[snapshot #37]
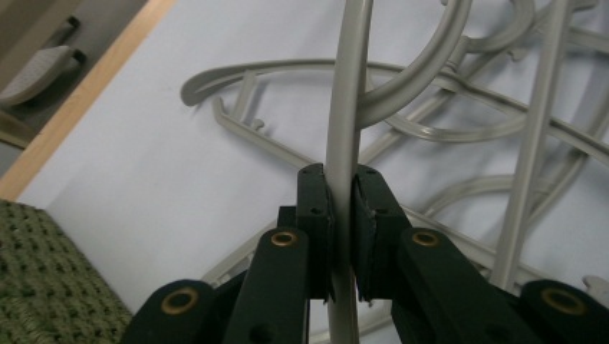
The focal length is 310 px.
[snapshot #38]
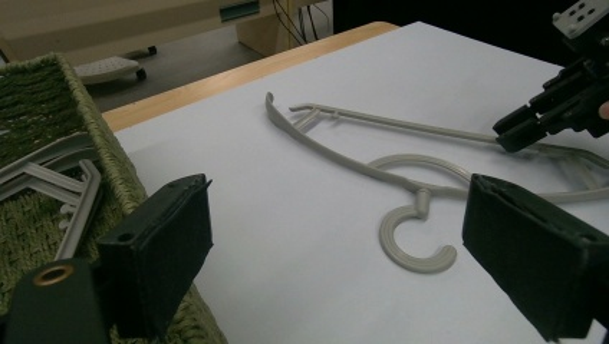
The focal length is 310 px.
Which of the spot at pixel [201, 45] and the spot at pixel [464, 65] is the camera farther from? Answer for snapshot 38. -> spot at pixel [201, 45]
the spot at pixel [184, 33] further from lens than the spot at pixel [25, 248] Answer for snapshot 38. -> yes
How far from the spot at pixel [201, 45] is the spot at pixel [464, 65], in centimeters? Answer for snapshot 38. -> 191.8
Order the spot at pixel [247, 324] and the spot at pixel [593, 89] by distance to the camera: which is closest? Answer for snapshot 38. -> spot at pixel [247, 324]
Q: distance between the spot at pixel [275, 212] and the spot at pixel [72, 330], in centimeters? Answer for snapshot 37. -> 14.3
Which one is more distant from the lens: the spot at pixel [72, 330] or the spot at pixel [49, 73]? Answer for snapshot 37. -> spot at pixel [49, 73]
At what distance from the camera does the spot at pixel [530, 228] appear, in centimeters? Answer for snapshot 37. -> 17.9
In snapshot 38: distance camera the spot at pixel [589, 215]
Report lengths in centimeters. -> 28.3
